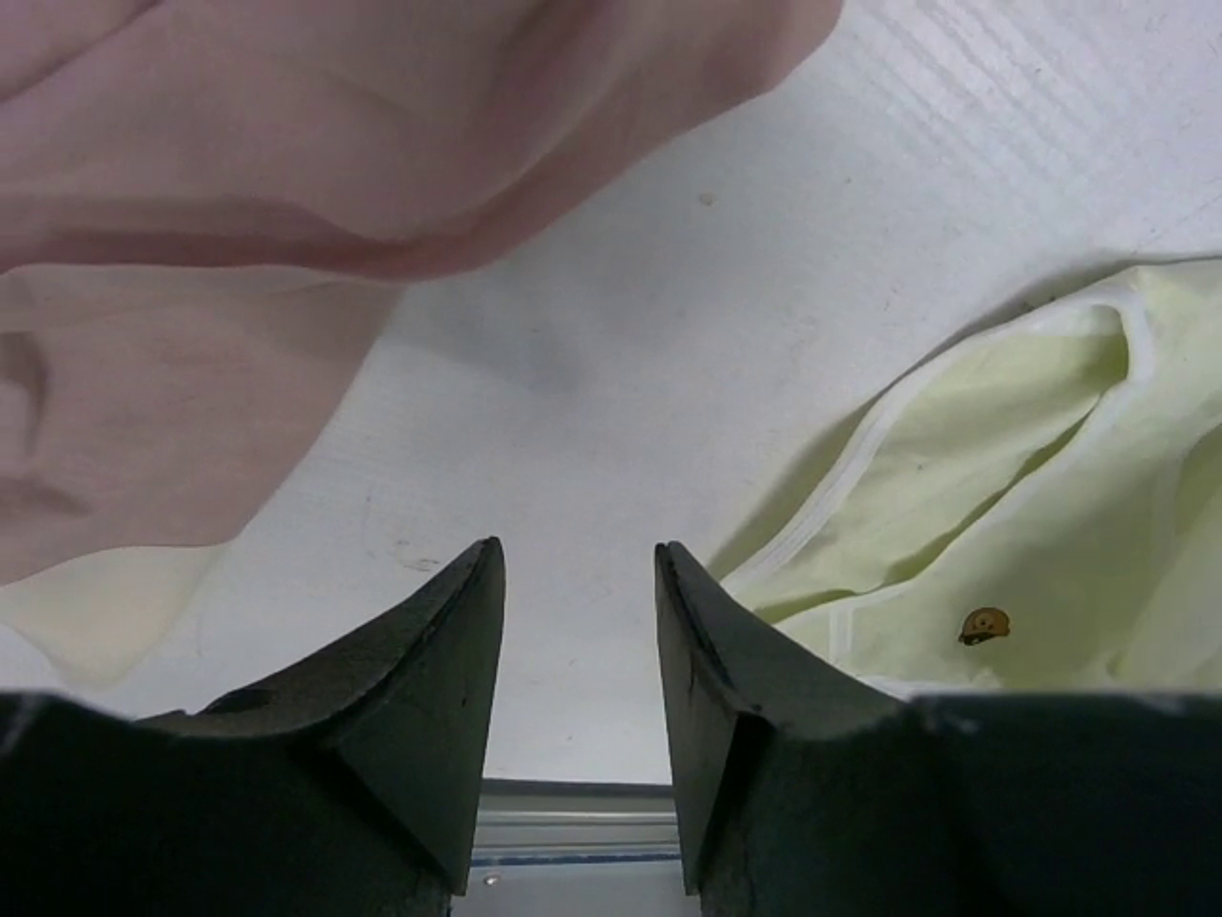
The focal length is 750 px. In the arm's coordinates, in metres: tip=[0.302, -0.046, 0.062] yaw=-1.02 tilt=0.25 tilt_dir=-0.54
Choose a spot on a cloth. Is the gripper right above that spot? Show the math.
Cloth: pixel (1012, 530)
Going straight down, the gripper lands at: (543, 393)
Gap right in the image ≈ 0.173 m
Gap up in the image ≈ -0.096 m
Image right, in the arm's axes = (cos(yaw), sin(yaw)) = (cos(-1.02), sin(-1.02)) = (0.523, -0.852)
Image up, in the arm's axes = (-sin(yaw), cos(yaw)) = (0.852, 0.523)
Move = gap right × image right + gap up × image up = 0.173 × (0.523, -0.852) + (-0.096) × (0.852, 0.523) = (0.009, -0.198) m
New position = tip + move = (0.302, -0.046) + (0.009, -0.198) = (0.311, -0.244) m
Distance to move = √(0.009² + (-0.198)²) = 0.198 m
Lined up (within 0.02 m)? 0.198 ≥ 0.02, so no
